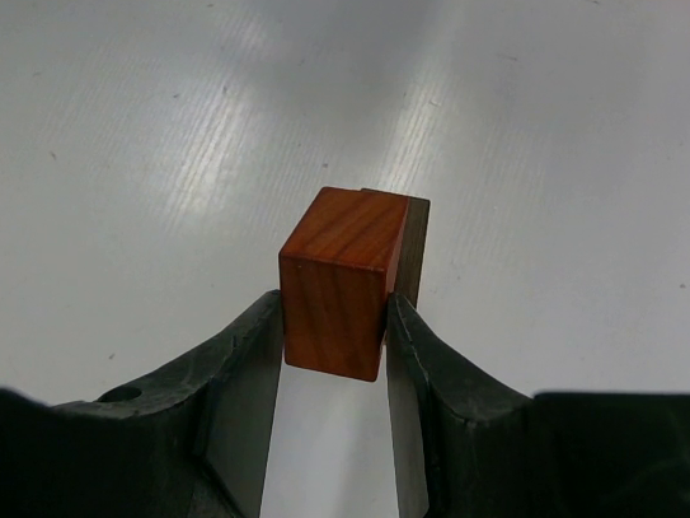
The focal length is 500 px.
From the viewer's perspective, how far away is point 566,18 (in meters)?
0.37

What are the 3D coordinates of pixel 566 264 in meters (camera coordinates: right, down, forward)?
(0.155, 0.003, 0.348)

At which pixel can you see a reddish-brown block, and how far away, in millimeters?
(336, 281), 134 millimeters

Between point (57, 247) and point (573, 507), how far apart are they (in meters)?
0.35

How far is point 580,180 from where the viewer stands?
1.170 ft

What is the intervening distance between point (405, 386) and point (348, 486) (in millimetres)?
255

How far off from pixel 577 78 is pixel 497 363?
0.22 metres

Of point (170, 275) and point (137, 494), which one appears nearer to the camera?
point (137, 494)

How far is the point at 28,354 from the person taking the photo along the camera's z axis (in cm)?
31.2

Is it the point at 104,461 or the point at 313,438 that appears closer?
the point at 104,461

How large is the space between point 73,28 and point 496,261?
1.094 feet

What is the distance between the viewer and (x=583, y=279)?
34.8cm

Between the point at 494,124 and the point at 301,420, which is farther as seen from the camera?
the point at 494,124

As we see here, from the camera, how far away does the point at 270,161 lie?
33.9 cm

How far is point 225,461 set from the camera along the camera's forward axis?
3.39 inches

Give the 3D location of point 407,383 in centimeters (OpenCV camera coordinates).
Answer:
(1.1, 2.2, 9.1)

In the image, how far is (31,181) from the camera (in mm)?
325

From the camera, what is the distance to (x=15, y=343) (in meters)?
0.31
